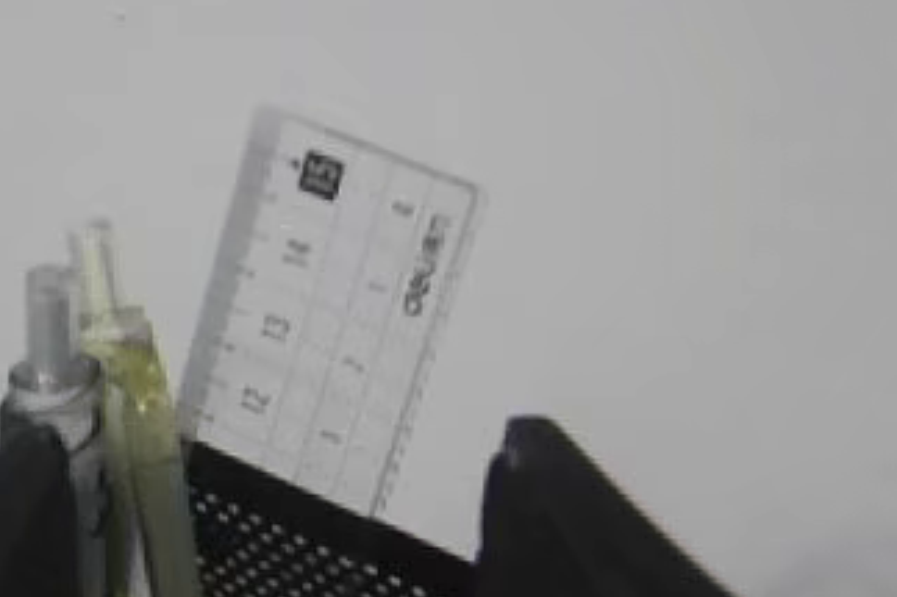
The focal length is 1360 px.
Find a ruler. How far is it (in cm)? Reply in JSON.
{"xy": [345, 240], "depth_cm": 15.8}
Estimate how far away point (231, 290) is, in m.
0.165
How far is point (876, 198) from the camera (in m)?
0.390
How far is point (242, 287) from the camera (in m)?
0.164
